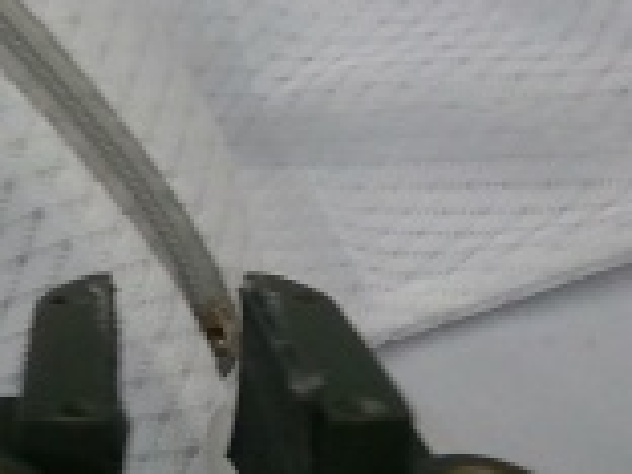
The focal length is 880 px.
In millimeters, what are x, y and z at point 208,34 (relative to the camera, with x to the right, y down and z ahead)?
(-28, -52, 232)

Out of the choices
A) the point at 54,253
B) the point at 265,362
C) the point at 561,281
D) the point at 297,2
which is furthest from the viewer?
the point at 297,2

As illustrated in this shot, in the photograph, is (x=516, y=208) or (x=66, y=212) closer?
(x=66, y=212)

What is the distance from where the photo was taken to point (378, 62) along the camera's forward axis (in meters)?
0.228

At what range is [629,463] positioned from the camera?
0.562 feet

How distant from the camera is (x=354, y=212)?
0.205 metres

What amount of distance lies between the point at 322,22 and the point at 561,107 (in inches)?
2.42

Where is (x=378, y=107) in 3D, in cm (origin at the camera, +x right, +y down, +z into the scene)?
(1.3, -3.0, 22.1)

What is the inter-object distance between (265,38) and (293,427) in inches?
6.41

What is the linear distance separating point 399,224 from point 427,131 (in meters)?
0.027

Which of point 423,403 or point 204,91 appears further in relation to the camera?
point 204,91

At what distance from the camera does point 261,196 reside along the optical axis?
211mm

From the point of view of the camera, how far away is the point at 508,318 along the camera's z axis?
190mm

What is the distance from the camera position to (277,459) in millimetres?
88

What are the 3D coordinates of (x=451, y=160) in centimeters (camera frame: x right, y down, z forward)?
(2.9, -1.7, 21.2)

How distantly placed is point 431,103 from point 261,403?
0.138 metres

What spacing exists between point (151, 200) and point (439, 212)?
0.244ft

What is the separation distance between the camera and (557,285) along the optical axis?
0.193m

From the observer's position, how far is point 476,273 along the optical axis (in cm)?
19.4

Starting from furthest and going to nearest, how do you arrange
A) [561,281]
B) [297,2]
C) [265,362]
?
[297,2]
[561,281]
[265,362]

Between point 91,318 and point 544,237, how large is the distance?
125 mm

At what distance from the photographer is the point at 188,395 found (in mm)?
151

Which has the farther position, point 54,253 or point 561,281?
point 561,281
